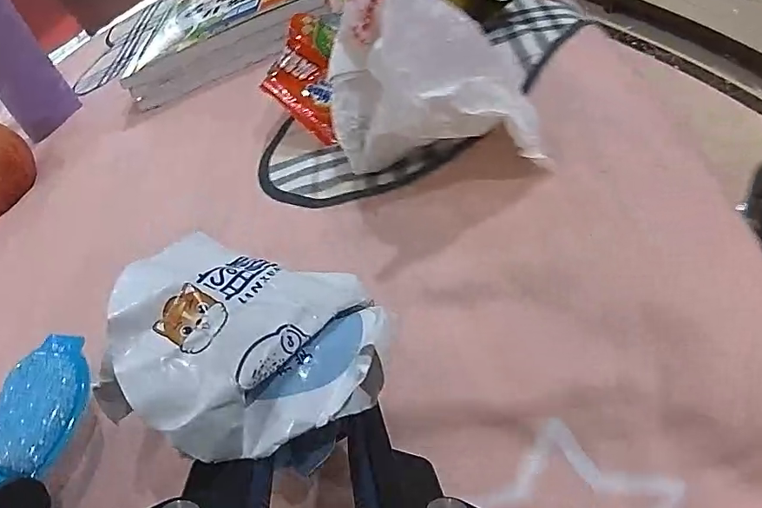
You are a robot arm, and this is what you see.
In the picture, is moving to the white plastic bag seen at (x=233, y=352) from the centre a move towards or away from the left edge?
Towards

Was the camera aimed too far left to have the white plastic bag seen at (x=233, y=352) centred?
No

